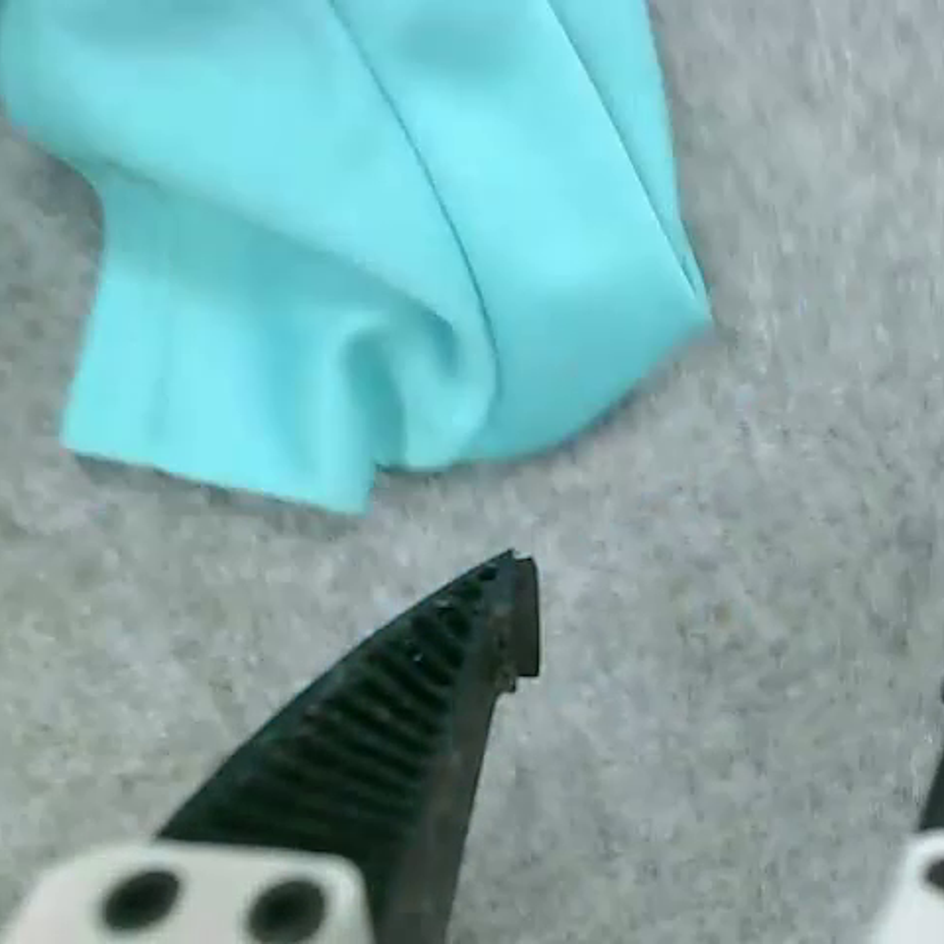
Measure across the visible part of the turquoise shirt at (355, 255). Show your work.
True size ≈ 13.1 cm
Opposite edges: (103, 255), (693, 255)
Apparent size = 693 − 103 = 590 px
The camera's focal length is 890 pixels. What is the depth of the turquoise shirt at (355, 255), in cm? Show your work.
Depth = focal length × true size / apparent size = 890 × 13.1 / 590 = 19.8 cm
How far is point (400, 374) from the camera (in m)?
0.21
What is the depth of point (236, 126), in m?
0.19
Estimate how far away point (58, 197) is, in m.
0.18
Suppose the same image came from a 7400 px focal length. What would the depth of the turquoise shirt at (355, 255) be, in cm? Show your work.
Depth = focal length × true size / apparent size = 7400 × 13.1 / 590 = 164.3 cm
